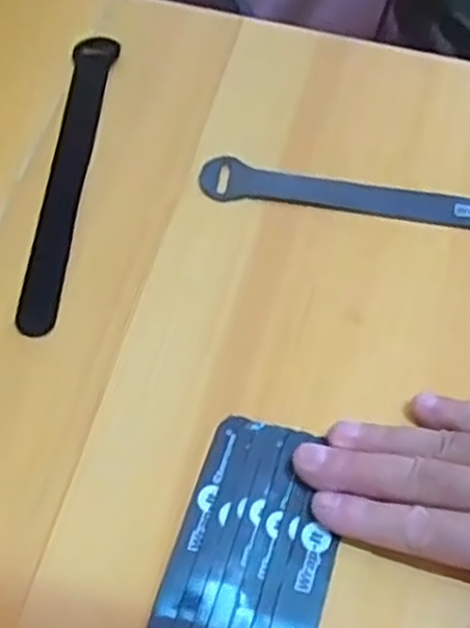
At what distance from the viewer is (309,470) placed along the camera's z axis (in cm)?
32.6

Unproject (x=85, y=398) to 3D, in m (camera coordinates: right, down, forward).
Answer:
(-0.070, 0.040, 0.370)

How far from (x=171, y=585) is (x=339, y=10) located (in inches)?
55.65

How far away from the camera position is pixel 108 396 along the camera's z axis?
371 millimetres

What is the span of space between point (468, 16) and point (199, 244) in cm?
42.2

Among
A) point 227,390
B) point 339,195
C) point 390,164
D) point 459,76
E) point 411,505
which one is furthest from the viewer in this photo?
point 390,164

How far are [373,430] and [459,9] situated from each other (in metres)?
0.487

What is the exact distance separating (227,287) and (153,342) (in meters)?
0.045

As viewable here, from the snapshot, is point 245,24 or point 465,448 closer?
point 465,448

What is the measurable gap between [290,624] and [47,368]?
165 millimetres

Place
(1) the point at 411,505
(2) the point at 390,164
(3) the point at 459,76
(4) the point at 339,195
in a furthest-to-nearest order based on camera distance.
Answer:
(2) the point at 390,164 > (3) the point at 459,76 > (4) the point at 339,195 > (1) the point at 411,505

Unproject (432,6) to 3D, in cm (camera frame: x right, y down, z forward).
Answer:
(17.2, -26.3, 69.8)

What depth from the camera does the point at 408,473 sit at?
1.037 ft

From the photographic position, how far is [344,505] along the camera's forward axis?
12.61 inches

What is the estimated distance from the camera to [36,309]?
390mm

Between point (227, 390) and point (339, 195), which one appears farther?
point (339, 195)

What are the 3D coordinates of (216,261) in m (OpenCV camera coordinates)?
(-0.008, -0.025, 0.399)

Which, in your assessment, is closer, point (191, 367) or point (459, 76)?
point (191, 367)

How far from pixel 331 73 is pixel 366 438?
10.44 inches

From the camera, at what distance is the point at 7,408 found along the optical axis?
0.363m

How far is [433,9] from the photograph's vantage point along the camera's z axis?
2.291 feet

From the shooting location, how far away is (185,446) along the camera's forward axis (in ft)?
1.164

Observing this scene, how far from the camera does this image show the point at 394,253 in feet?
1.320
